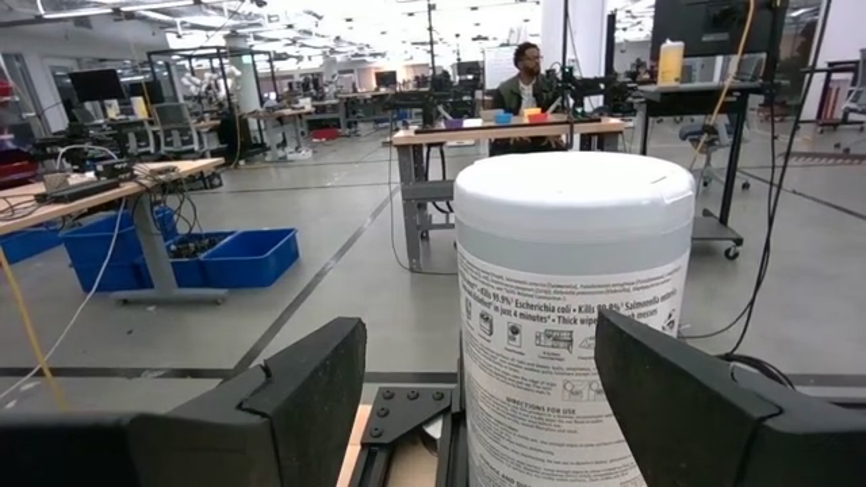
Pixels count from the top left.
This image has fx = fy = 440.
Are the gripper fingertips closer than 0.05m to the large white bottle at (575, 311)?
[A] No
[B] Yes
A
